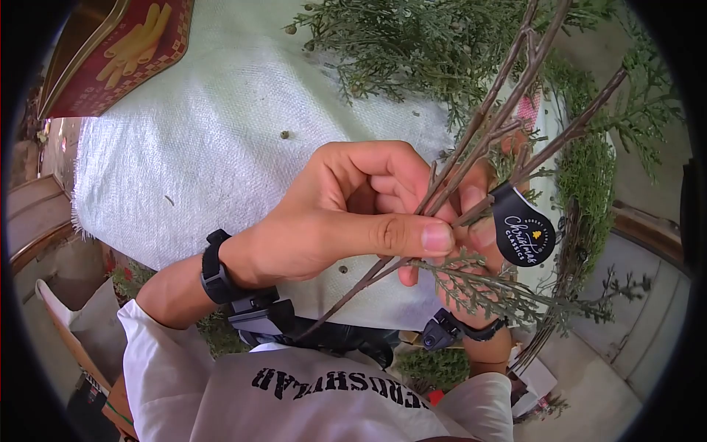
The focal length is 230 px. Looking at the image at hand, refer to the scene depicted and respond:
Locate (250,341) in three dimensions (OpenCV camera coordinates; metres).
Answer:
(-0.201, 0.245, 0.364)

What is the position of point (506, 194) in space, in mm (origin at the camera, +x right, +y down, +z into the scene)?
(55, -8, 68)

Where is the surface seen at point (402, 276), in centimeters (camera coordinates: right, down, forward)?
(2.8, 3.4, 12.3)

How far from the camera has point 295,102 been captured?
166mm

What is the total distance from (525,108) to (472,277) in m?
0.260

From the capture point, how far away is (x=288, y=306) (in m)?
0.185

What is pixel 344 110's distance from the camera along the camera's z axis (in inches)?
7.19

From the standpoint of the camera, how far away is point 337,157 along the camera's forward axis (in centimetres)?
12.6

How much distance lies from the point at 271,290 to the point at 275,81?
18.6 cm

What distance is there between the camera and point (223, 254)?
150 mm

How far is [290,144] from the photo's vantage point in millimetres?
187

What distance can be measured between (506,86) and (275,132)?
0.903 ft

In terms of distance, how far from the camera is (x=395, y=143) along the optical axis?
0.382 feet

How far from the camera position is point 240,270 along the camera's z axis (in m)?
0.148

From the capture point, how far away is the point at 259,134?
0.587 ft
